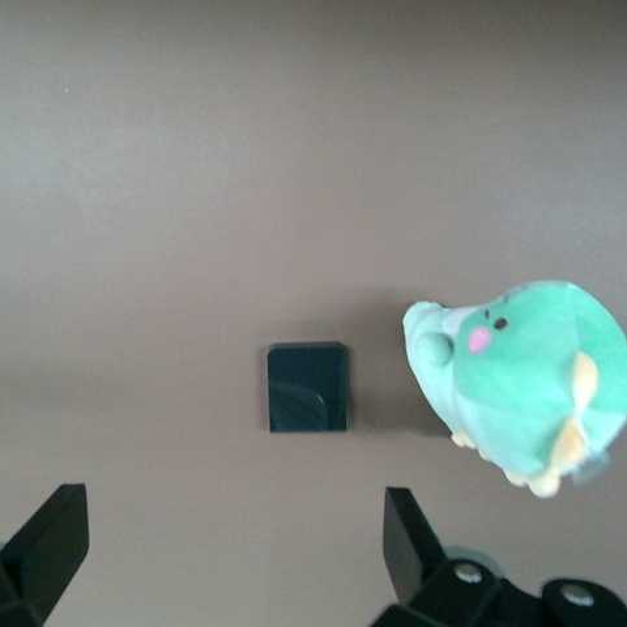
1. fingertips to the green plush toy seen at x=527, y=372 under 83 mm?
nope
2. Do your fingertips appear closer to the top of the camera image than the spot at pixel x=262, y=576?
yep
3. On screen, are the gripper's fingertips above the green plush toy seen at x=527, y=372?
nope
